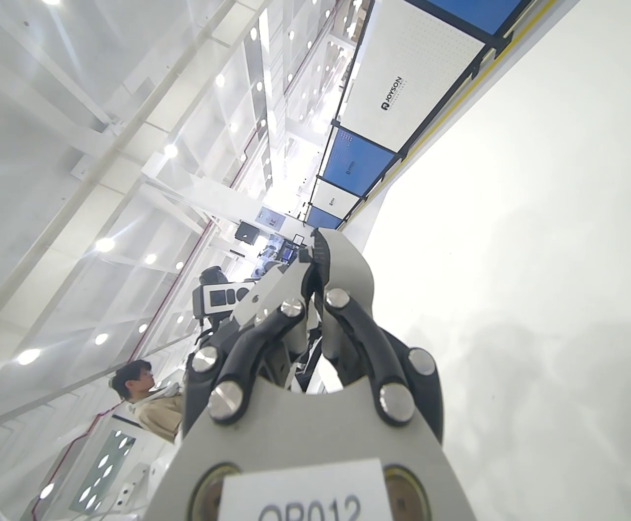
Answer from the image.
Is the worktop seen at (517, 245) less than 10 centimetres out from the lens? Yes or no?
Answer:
No
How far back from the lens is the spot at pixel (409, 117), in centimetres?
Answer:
Roughly 240.8 centimetres
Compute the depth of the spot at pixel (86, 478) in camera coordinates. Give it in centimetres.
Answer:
Roughly 475.6 centimetres
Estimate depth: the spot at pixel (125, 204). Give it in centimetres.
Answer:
Roughly 457.0 centimetres
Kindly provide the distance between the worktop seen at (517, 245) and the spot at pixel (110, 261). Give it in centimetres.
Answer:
Roughly 743.1 centimetres
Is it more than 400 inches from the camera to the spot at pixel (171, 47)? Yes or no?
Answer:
No
